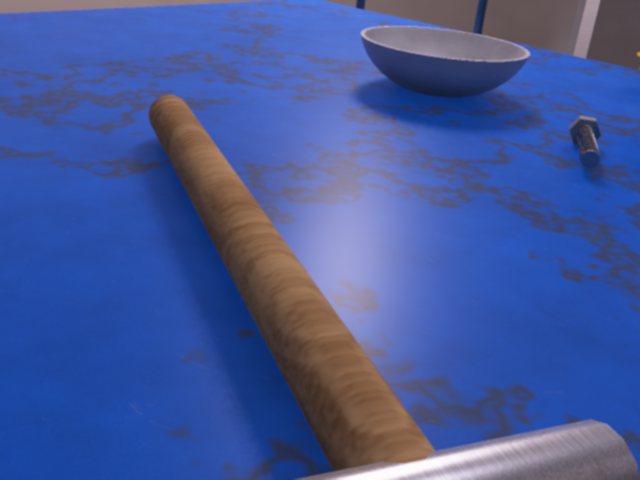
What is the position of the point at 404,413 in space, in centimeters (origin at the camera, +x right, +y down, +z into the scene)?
(2.2, 4.5, 18.8)

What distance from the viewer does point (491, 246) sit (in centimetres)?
34.3

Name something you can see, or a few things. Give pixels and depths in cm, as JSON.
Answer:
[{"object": "bowl", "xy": [438, 69], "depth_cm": 55.8}]

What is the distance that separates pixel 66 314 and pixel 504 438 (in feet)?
0.52

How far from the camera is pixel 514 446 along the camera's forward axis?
0.578 ft

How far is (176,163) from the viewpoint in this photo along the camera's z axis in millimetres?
362

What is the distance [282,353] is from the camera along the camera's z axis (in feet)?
0.72

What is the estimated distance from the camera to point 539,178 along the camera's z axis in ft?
1.44

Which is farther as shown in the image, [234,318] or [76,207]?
[76,207]

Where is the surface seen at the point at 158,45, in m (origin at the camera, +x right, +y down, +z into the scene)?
(-0.152, -0.183, 0.680)

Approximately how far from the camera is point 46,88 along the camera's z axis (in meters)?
0.51

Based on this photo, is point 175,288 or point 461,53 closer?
point 175,288

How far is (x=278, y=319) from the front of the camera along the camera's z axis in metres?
0.23

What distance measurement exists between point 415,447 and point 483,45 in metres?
0.55

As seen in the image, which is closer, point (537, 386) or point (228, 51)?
point (537, 386)

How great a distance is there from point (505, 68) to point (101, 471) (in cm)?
47.0

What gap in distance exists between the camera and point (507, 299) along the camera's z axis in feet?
0.98

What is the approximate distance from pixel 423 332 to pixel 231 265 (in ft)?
0.25
